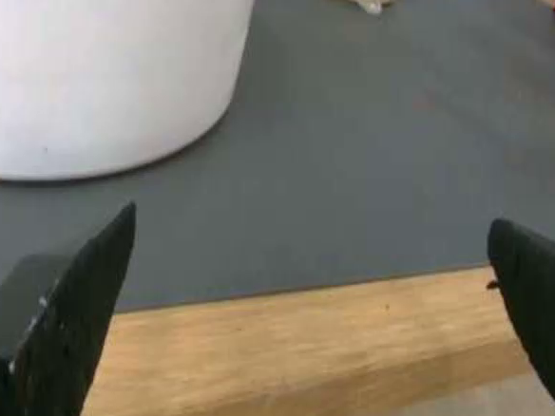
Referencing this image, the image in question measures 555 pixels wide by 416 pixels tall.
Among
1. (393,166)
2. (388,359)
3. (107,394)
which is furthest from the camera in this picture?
(393,166)

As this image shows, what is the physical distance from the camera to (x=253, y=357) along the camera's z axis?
150 mm

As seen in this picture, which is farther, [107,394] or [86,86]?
[86,86]

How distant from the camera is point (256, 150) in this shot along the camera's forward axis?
0.23 m

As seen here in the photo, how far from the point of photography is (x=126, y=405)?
0.432 ft

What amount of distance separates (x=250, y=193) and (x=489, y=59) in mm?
293

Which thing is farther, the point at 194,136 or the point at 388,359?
the point at 194,136

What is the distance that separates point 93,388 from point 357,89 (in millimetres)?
229

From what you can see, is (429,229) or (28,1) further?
(429,229)

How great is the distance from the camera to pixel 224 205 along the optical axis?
20.1 cm

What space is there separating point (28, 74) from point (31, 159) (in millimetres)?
29

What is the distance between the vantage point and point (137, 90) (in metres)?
0.19

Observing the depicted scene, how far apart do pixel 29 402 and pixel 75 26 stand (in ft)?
0.37

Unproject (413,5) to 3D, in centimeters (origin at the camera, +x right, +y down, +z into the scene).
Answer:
(14.0, -15.6, 48.1)

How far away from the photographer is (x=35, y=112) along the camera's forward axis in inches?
6.78

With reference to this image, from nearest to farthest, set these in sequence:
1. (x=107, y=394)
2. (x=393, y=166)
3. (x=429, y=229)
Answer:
(x=107, y=394), (x=429, y=229), (x=393, y=166)

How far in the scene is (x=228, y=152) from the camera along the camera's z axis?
23.0 centimetres

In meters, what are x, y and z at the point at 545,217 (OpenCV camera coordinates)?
(0.140, 0.004, 0.240)

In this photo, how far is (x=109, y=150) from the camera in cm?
19.3

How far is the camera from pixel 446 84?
34.4cm

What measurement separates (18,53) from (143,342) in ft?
0.28

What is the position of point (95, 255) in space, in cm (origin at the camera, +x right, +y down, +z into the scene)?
(-4.1, 0.8, 10.3)

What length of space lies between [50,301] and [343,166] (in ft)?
0.57
